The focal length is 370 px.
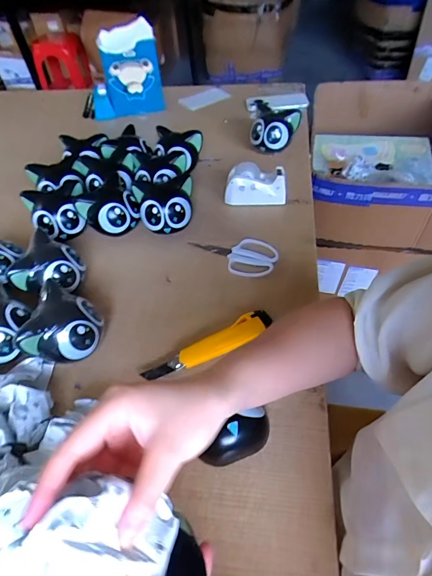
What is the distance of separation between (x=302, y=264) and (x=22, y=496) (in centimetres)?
48.3

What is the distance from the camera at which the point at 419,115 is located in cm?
122.4

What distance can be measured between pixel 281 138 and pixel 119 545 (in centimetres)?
77.6

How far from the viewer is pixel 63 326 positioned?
1.541 ft

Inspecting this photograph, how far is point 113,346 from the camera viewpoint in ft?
1.73

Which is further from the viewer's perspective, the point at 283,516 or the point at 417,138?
the point at 417,138

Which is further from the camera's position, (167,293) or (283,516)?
(167,293)

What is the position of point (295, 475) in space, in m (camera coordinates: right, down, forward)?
(0.086, 0.204, 0.401)

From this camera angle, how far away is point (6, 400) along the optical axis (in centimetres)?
44.3

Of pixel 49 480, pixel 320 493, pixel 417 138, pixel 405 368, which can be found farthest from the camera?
pixel 417 138

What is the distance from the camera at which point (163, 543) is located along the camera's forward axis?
9.07 inches

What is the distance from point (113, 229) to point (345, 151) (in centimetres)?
78.8

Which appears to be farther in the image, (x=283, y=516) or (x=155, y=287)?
(x=155, y=287)

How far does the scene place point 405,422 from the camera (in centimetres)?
28.6

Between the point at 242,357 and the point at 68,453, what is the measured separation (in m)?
0.30

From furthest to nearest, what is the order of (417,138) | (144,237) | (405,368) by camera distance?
1. (417,138)
2. (144,237)
3. (405,368)

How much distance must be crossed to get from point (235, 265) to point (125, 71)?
668 millimetres

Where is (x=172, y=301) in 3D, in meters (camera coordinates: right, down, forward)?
(-0.067, 0.021, 0.573)

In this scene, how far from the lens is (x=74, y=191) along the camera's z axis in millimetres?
676

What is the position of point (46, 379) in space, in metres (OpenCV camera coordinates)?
(-0.229, 0.123, 0.499)

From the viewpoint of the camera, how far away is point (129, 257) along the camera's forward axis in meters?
0.63

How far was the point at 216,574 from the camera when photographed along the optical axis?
1.137 feet

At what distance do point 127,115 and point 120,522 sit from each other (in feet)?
3.39
